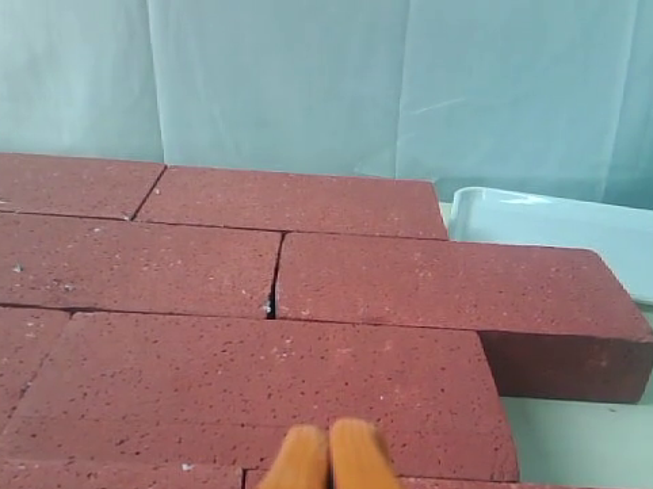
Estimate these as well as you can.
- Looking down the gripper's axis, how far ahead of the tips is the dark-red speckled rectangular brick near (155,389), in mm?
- 198 mm
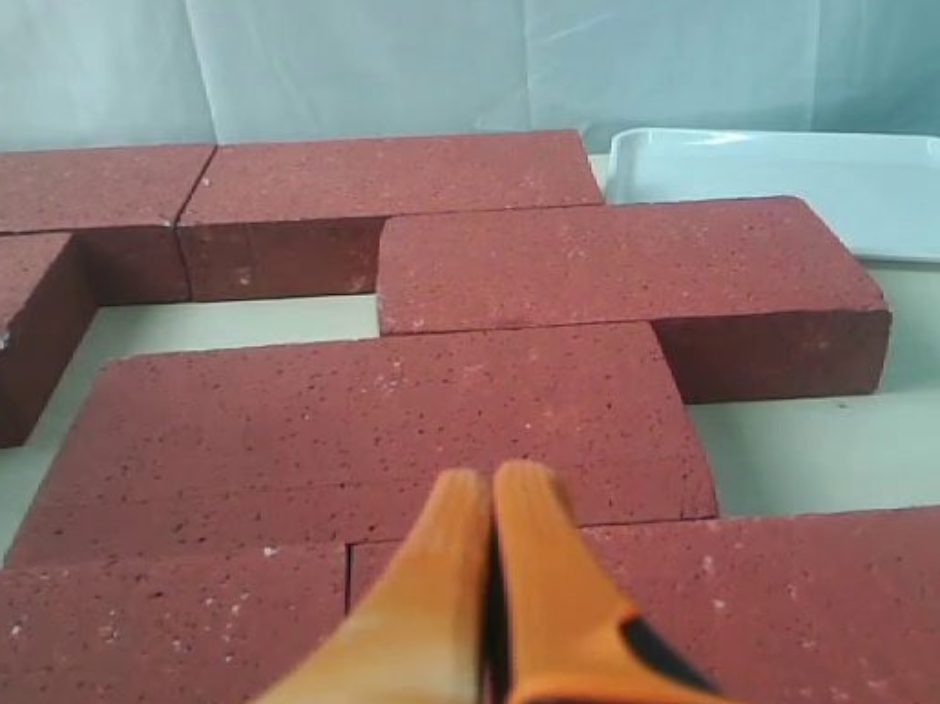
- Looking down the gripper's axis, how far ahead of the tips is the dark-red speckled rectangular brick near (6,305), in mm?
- 301 mm
